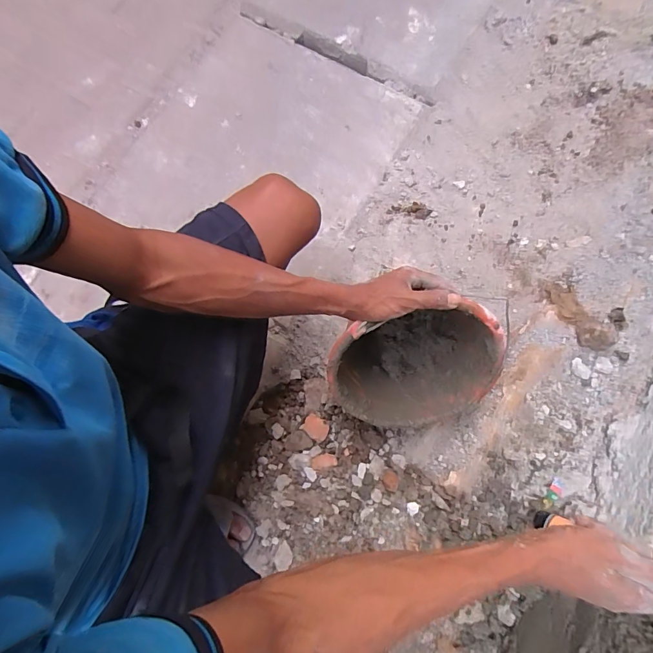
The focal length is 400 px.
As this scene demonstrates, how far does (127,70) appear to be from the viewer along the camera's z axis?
3.301 feet

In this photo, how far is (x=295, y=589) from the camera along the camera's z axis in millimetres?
345

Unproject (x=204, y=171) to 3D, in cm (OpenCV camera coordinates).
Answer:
(-26.1, -33.1, 86.3)

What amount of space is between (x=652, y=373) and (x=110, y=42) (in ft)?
4.549

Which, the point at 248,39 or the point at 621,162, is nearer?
the point at 621,162

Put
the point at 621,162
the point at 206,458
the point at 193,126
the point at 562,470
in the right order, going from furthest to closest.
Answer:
the point at 193,126, the point at 621,162, the point at 562,470, the point at 206,458

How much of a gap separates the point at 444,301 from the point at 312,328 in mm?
340

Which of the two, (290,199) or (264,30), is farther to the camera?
(264,30)

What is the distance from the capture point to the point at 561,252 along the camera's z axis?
74.1 centimetres

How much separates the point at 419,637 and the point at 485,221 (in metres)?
0.733

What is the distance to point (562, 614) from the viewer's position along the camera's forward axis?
54.7 cm

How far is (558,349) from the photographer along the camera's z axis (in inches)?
26.89

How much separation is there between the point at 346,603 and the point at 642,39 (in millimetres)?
1189

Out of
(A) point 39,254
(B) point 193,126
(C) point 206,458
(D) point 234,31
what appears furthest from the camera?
(D) point 234,31

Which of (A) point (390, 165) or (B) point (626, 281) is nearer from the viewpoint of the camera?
(B) point (626, 281)

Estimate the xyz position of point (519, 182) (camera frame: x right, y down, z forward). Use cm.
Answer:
(38.9, -29.1, 81.6)

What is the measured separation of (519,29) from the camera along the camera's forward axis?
0.939 metres

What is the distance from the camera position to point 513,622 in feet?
1.997

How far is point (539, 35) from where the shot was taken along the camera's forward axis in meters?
0.929

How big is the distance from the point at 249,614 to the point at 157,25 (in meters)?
1.292

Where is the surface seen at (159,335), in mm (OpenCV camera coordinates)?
(-199, 10, 482)

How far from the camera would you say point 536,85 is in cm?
88.4

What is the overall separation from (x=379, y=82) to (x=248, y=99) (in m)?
0.299
